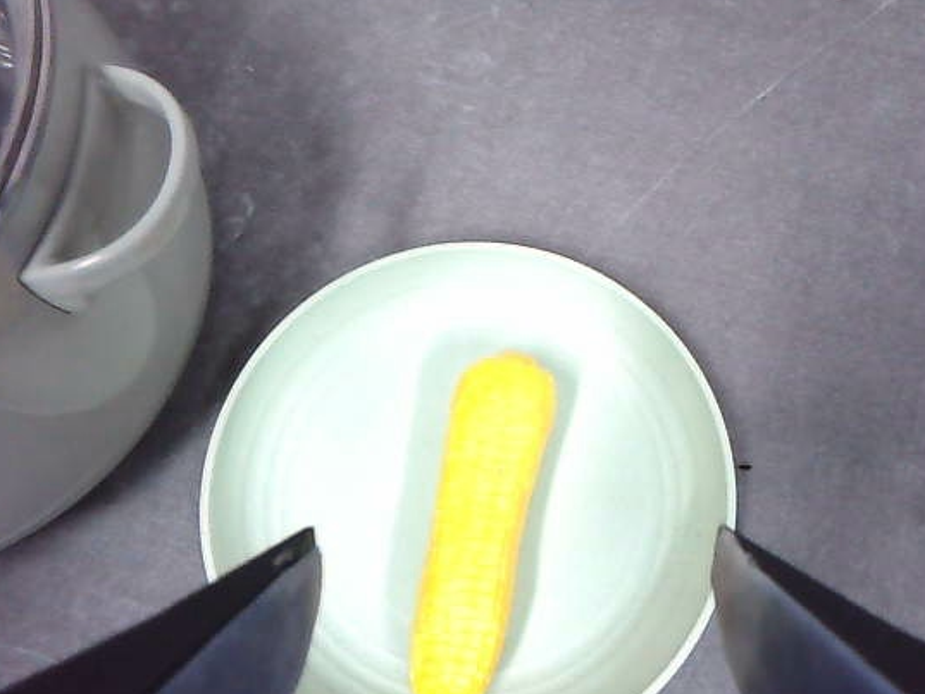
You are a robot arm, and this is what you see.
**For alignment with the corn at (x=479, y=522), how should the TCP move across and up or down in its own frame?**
13 mm to the left, then 68 mm down.

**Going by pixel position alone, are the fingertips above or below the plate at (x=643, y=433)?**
Below.

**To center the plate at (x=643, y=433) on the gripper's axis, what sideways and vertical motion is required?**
52 mm to the right, then 57 mm down.

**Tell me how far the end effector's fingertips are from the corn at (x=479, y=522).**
Roughly 143 mm.

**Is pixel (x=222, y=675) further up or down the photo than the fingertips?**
Down.

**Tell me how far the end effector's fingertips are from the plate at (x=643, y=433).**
Roughly 192 mm.

